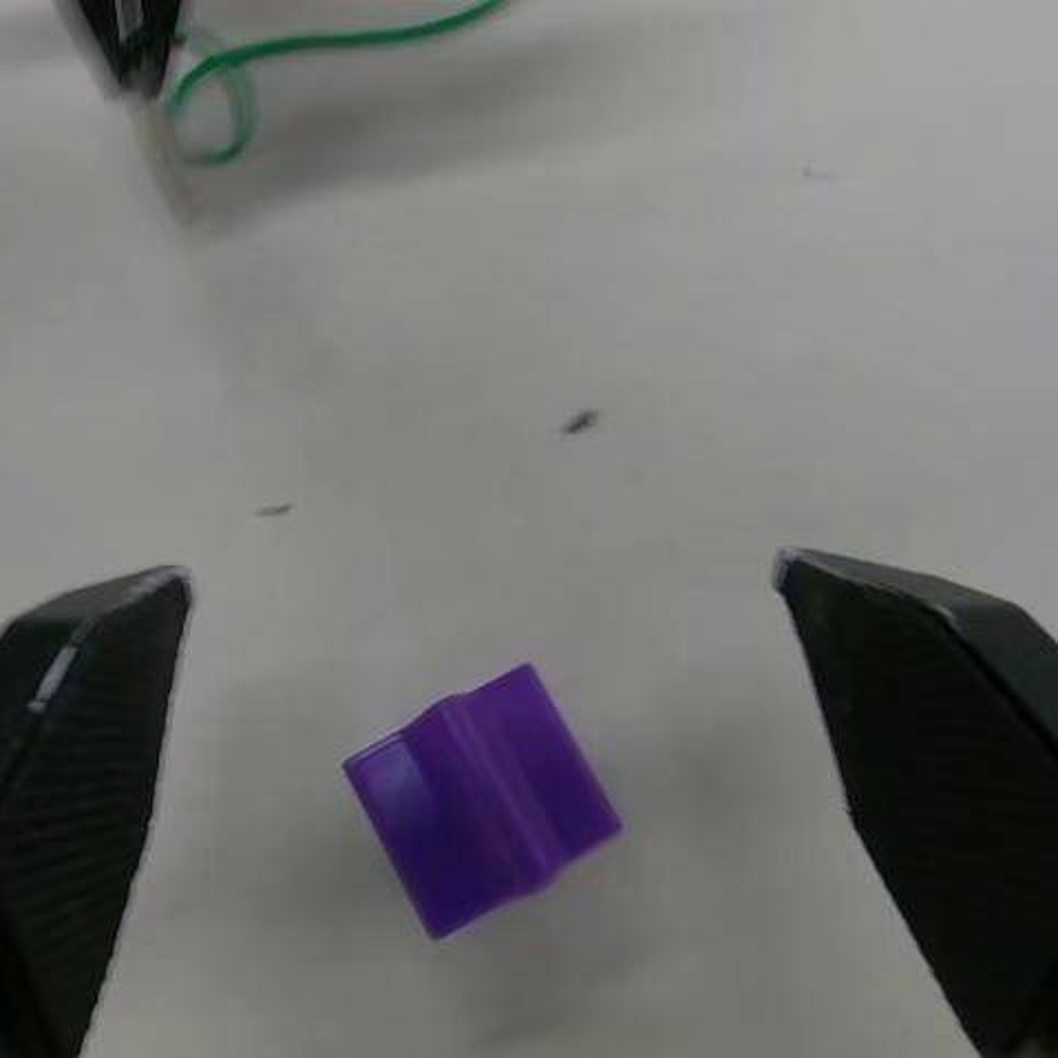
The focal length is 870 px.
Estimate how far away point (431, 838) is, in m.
0.111
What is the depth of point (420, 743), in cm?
11.5
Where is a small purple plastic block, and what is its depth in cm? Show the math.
Position in the image: (480, 796)
Edge pixels: (387, 848), (579, 749)
Apparent size = sqrt((579 - 387)**2 + (848 - 749)**2) = 216 px
Real size ~ 2.8 cm
Depth = focal length * real size / apparent size = 870 * 2.8 / 216 = 11.3 cm
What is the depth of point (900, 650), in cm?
7.8
